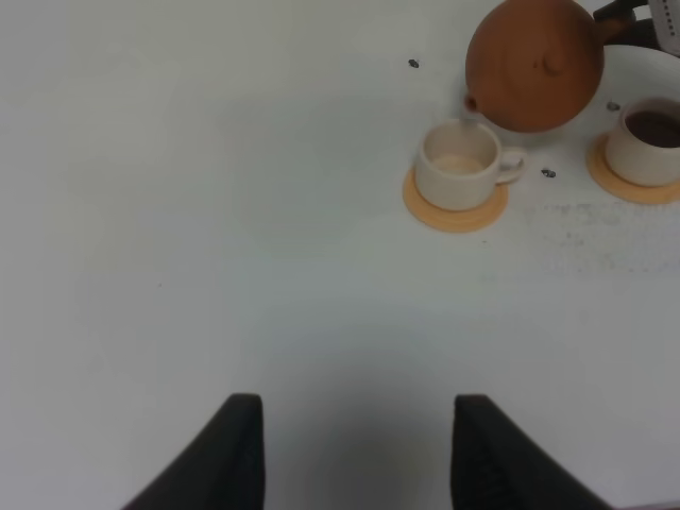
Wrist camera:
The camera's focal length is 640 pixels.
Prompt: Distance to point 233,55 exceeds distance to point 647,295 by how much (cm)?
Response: ~12.2 cm.

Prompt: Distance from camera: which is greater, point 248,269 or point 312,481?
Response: Point 248,269.

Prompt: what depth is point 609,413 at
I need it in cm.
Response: ~37.3 cm.

